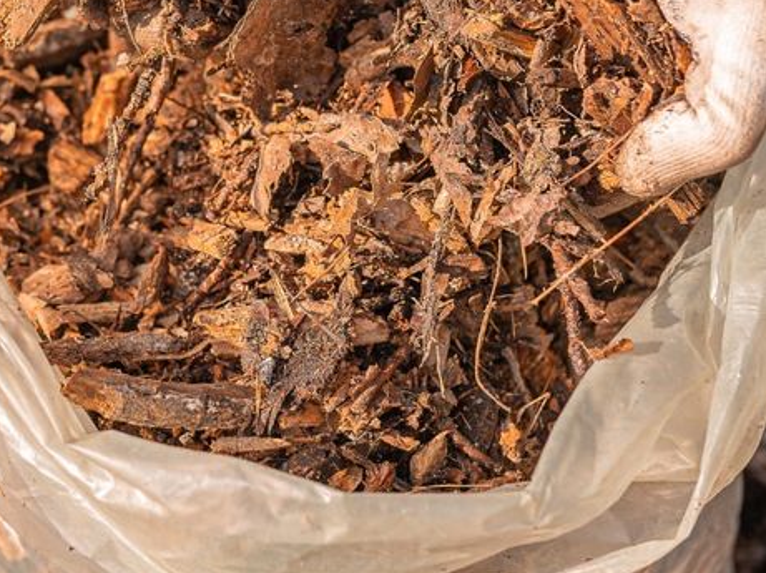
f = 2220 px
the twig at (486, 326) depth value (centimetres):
92.6
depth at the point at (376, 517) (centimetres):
84.4
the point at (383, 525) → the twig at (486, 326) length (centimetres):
12.0
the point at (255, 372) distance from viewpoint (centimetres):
91.7
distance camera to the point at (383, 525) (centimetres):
84.4
